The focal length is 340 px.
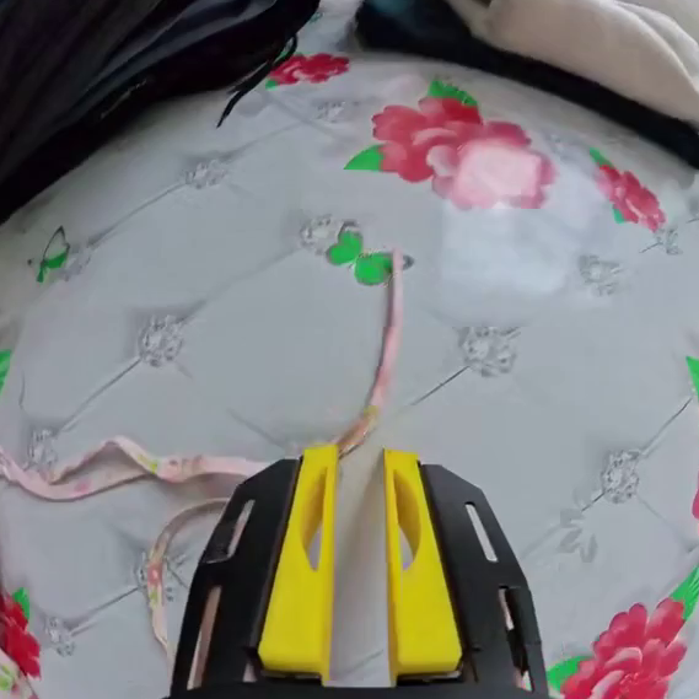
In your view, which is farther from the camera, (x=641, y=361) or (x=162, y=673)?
(x=641, y=361)

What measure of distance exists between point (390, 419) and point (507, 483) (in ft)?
0.243

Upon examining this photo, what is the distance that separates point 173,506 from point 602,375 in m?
0.267

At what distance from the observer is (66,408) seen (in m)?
0.179

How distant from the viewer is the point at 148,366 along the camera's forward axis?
187mm

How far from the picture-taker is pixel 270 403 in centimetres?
17.8

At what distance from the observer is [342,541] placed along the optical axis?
155mm

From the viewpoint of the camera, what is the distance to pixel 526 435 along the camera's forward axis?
17.2 cm

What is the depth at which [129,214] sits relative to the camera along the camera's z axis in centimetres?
22.6

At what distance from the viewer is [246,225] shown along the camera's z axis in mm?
217

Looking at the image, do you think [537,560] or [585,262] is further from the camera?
[585,262]

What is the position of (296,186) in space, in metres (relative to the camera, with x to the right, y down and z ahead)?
(-0.035, -0.112, 0.228)

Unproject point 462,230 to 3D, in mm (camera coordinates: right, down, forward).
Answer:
(70, -80, 216)

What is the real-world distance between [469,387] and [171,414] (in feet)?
0.541

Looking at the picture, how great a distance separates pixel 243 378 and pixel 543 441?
0.557 ft

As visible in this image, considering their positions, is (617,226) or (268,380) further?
(617,226)

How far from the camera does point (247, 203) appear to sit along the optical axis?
22.3cm

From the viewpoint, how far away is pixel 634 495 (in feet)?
0.521

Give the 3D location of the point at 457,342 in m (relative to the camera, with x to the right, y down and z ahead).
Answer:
(0.060, -0.006, 0.190)

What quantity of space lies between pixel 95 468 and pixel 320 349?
0.498 feet

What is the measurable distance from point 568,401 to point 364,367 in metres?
0.122
